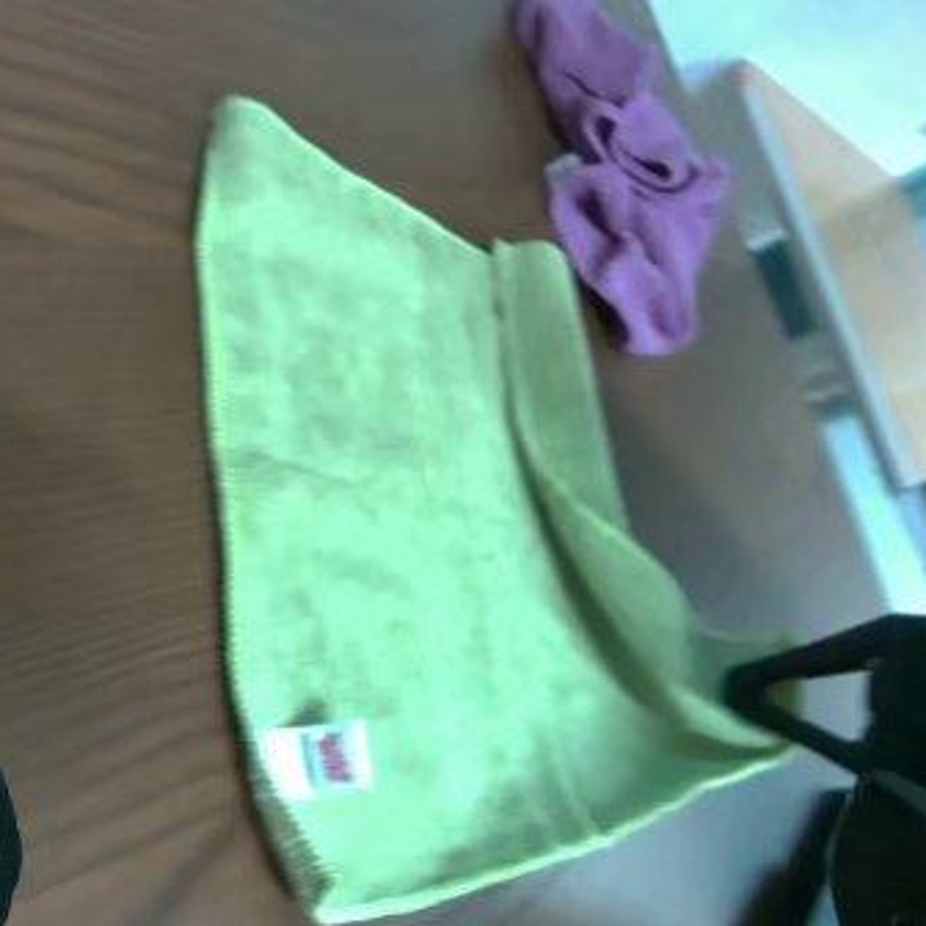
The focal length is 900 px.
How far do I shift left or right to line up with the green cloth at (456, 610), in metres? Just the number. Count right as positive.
0.017
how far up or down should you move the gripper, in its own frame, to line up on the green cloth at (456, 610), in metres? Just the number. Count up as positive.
-0.131
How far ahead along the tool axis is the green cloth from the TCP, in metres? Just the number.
0.239
